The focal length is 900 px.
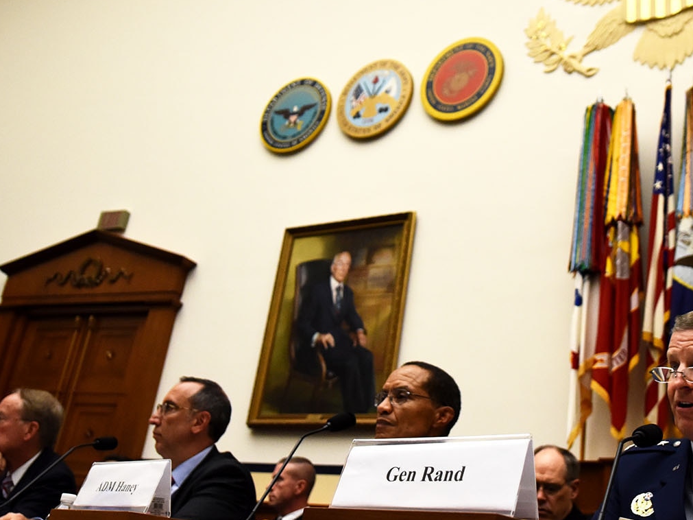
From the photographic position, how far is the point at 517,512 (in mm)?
1545

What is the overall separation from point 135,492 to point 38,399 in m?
1.89

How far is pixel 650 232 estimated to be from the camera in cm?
448

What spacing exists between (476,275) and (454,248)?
25 cm

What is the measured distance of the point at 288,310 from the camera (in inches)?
230

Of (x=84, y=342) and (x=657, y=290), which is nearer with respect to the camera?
(x=657, y=290)

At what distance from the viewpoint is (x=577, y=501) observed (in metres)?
4.33

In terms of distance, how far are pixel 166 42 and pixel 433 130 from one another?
2.95 m

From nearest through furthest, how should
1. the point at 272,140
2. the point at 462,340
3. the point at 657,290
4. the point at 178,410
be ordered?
1. the point at 178,410
2. the point at 657,290
3. the point at 462,340
4. the point at 272,140

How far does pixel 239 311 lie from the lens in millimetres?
6140

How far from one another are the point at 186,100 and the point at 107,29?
1433 mm

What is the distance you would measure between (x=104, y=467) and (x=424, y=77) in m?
4.00

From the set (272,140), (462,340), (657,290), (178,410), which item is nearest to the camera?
(178,410)

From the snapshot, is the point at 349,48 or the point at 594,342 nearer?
the point at 594,342

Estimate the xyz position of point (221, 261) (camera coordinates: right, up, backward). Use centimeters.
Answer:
(-85, 0, -642)

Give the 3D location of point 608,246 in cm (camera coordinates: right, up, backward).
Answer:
(135, 7, -456)

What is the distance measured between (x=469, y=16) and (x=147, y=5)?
330 cm

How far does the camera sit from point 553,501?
3.51 m

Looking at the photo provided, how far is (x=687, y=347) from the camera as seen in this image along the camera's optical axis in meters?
2.16

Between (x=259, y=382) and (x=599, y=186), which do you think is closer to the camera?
(x=599, y=186)

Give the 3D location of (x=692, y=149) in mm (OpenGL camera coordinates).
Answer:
(1747, 556, -4370)

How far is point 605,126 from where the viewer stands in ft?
15.8

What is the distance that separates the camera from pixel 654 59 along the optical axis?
4.90 meters
